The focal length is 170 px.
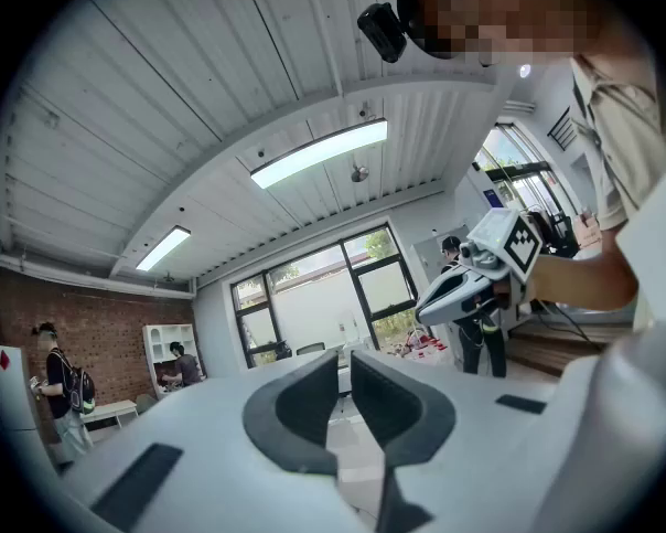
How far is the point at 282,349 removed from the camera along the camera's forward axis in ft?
7.31

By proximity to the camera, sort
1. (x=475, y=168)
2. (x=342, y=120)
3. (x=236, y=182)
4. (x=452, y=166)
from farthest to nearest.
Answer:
(x=475, y=168) > (x=452, y=166) > (x=236, y=182) > (x=342, y=120)

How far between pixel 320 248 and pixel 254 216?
1.35m

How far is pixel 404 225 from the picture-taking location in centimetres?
263.8

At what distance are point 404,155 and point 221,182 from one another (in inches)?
87.35

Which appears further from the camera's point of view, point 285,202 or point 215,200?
point 285,202

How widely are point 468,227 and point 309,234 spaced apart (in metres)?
2.52

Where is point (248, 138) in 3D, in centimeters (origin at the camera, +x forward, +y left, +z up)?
(103.1, 66.5, 98.8)

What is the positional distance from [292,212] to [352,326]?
188.3 centimetres

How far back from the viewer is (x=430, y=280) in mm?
1938

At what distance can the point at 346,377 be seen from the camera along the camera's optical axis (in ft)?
7.53

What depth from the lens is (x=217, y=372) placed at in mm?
2796

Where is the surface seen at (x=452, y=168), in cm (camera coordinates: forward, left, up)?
(209.6, -193.1, 161.2)

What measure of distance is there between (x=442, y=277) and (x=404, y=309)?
2.72 meters

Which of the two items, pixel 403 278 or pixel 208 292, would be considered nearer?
pixel 403 278

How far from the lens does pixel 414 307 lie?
2611mm

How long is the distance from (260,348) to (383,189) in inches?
146.26

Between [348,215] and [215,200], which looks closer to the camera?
[215,200]

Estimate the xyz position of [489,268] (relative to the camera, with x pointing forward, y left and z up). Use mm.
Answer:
(160, -194, -3)

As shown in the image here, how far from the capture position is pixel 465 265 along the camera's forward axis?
0.681 ft

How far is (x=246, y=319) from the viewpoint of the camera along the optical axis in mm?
3260

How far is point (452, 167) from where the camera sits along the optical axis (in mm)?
2075

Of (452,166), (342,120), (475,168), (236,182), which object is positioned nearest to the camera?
(342,120)
